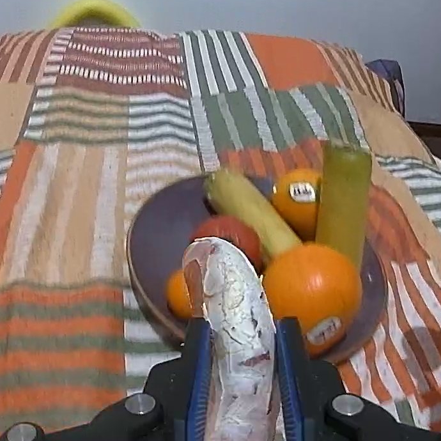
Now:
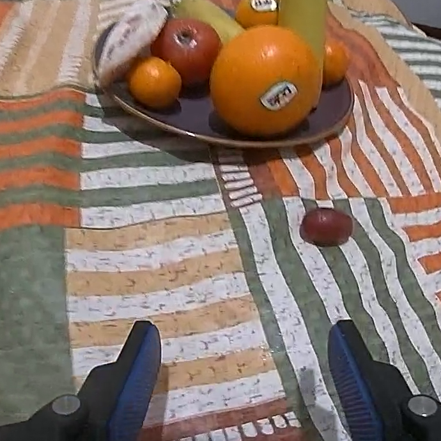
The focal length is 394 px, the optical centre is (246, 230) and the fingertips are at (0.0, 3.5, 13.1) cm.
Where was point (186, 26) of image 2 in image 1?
[227, 231]
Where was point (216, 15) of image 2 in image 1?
[253, 200]
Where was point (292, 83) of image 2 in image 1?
[337, 317]
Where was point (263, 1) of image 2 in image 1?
[301, 190]
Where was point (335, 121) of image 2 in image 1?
[371, 325]
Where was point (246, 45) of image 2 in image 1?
[292, 270]
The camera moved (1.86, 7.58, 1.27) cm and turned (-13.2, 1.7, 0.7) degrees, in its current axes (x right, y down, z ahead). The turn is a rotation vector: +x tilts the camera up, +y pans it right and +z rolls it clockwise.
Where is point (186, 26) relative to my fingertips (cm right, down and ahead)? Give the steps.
Same point in image 1: (227, 231)
Lens distortion: too large to triangulate
Estimated depth ≈ 22.8 cm
Right of the camera ≈ -3.9 cm
Down from the camera ≈ -13.1 cm
Offset = (right, down, depth) - fingertips = (-3.9, -13.1, 22.8) - (0.0, 3.5, 13.1) = (-3.9, -16.6, 9.7) cm
Between the fingers? no
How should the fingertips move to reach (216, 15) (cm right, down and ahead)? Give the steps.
Same point in image 1: (253, 200)
Lens distortion: too large to triangulate
Estimated depth ≈ 26.8 cm
Right of the camera ≈ -2.3 cm
Down from the camera ≈ -16.4 cm
Offset = (right, down, depth) - fingertips = (-2.3, -16.4, 26.8) - (0.0, 3.5, 13.1) = (-2.3, -19.9, 13.7) cm
Between the fingers? no
